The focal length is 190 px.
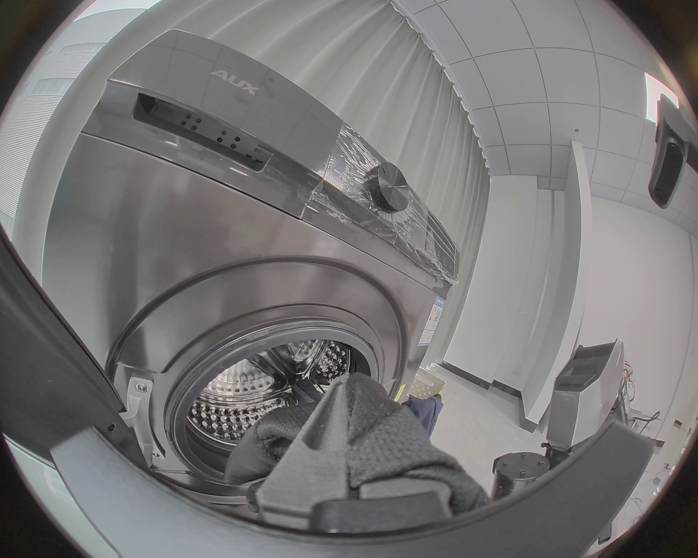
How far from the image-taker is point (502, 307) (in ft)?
5.990

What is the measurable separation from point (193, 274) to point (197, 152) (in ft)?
0.294

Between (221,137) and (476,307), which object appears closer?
(221,137)

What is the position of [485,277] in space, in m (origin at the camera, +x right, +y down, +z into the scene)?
(1.711, -0.022, 2.029)

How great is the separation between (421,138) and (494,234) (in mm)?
1804

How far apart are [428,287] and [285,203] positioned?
27.3 centimetres

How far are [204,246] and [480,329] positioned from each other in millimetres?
2572

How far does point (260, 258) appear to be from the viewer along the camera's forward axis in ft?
0.481

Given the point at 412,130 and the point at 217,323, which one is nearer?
the point at 217,323

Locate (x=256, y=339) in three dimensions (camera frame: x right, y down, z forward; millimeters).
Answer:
(-85, 56, 160)

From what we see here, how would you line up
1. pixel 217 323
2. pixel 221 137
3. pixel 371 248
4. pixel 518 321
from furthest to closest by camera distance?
pixel 518 321
pixel 371 248
pixel 217 323
pixel 221 137

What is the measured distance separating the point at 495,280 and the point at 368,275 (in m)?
2.469

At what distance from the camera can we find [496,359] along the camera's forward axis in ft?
5.702

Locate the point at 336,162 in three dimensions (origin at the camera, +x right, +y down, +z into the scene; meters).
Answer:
(-0.011, -0.108, 0.157)

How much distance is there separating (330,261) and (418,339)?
0.867 feet

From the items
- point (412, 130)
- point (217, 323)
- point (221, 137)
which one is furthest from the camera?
point (412, 130)

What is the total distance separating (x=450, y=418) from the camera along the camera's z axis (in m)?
1.036

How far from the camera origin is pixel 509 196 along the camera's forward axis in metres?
1.958

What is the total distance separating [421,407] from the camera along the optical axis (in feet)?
1.844

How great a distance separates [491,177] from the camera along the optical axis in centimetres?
215.9

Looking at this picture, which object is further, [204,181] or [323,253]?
[323,253]

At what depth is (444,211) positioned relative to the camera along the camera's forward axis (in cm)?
133.1

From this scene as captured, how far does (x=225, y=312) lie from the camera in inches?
5.66
